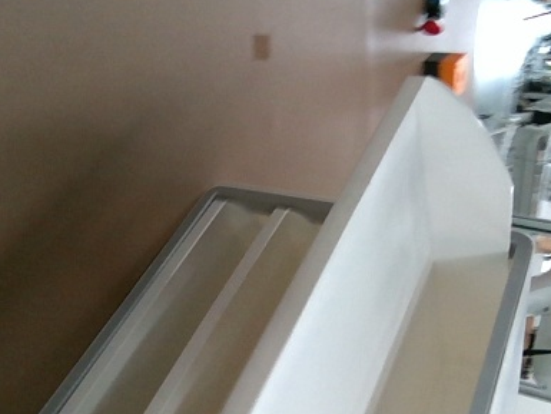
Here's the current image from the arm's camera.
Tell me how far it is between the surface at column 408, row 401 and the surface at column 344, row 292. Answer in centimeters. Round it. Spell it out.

Eighteen centimetres

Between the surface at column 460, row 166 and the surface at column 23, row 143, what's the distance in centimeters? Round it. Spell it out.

Twenty-eight centimetres

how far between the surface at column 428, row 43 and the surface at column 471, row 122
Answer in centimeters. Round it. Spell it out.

Seventy-eight centimetres

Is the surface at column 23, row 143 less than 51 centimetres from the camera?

Yes

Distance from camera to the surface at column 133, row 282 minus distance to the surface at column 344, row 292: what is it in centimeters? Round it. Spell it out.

Nineteen centimetres

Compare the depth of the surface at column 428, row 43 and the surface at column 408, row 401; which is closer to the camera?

The surface at column 408, row 401

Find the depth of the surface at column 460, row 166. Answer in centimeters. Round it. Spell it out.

Thirty-six centimetres

